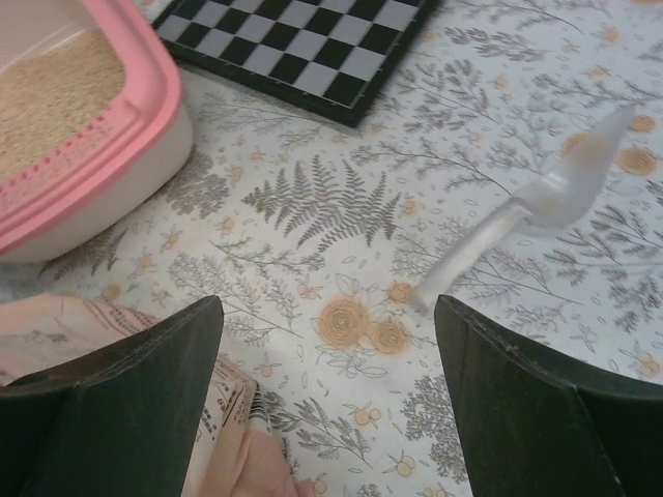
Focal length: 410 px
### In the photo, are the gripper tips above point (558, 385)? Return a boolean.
true

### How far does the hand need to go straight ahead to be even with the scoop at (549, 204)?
177 millimetres

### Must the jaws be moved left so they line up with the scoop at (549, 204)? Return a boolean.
false

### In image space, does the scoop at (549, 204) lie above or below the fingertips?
above

